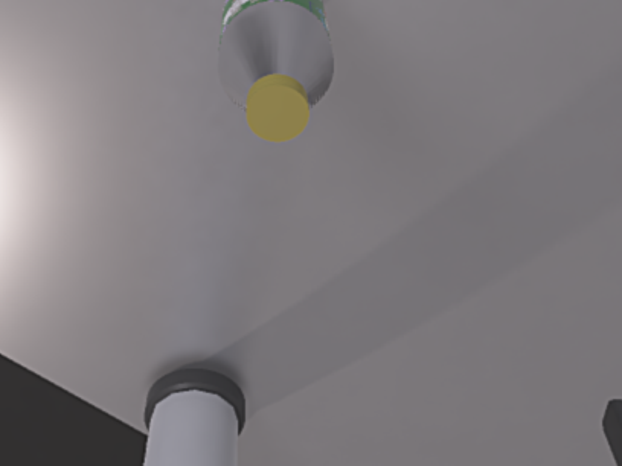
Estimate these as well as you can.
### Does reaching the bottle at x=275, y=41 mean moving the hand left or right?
left

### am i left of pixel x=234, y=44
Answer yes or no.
no

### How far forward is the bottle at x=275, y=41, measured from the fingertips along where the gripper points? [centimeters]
about 29.5 cm

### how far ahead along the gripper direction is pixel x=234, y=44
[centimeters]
about 30.4 cm

